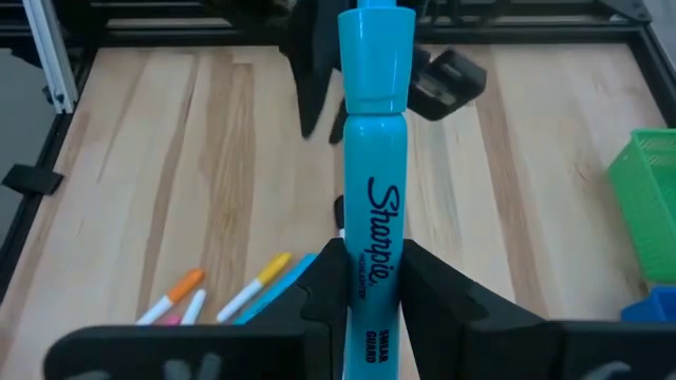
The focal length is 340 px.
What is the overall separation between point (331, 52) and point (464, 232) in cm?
24.4

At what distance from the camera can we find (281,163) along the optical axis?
0.388 metres

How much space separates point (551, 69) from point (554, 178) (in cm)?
16.4

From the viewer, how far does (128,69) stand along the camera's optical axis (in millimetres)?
445

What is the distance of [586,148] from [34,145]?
642mm

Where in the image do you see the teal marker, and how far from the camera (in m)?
(372,201), 0.087 m

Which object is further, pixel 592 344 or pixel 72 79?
pixel 72 79

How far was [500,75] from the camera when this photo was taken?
440mm

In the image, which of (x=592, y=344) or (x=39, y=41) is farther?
(x=39, y=41)

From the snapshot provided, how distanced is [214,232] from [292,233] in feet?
0.263

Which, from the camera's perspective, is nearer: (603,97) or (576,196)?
(576,196)

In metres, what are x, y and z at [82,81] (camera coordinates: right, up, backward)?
(-0.328, 0.141, -0.434)

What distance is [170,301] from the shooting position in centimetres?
31.8

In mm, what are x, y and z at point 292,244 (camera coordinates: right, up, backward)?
(-48, -53, -350)

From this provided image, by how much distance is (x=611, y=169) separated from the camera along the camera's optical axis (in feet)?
1.236

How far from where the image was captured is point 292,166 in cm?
38.7

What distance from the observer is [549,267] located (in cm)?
34.0

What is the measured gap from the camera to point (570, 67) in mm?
445
